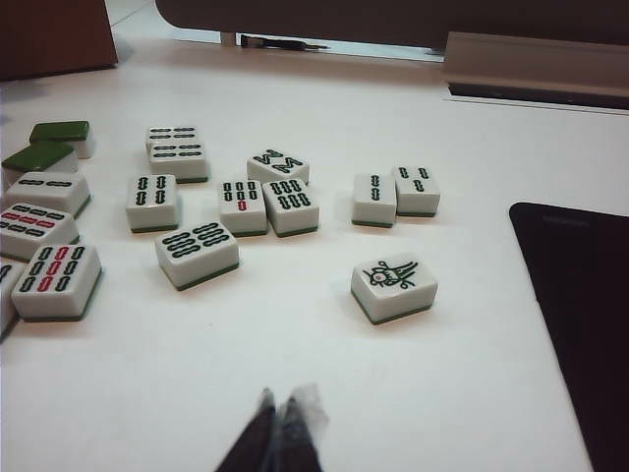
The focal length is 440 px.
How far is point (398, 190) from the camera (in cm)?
35.1
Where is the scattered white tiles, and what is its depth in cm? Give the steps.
Location: (198, 254)
Opposite edges: (161, 267), (233, 238)
Apparent size = sqrt((233 - 161)**2 + (267 - 238)**2) = 78 px
Real size ~ 4.7 cm
Distance = focal length * real size / apparent size = 440 * 4.7 / 78 = 26.5 cm
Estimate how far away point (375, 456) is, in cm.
20.5
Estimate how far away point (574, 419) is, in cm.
22.5
